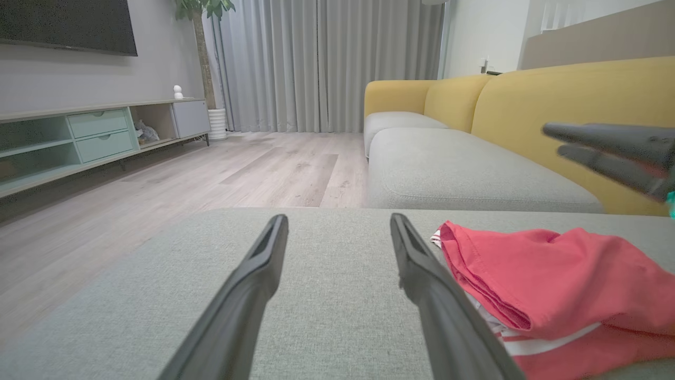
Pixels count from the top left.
> Identify whichever of the surface at (x=391, y=155) and the potted plant at (x=203, y=53) lies farther from the camera.
potted plant at (x=203, y=53)
> Along the camera's optical axis, how much farther is the surface at (x=398, y=98) than the surface at (x=136, y=358) in m? Round it. Number only.
2.5
> What is the depth value of the surface at (x=64, y=146) in m? Round it. Number only.
1.4
> Which one is closer to the lens, the surface at (x=141, y=16) or the surface at (x=233, y=134), in this image?
surface at (x=141, y=16)
> Distance of the surface at (x=341, y=55) from the lens in m? Round it. Number only.
3.4
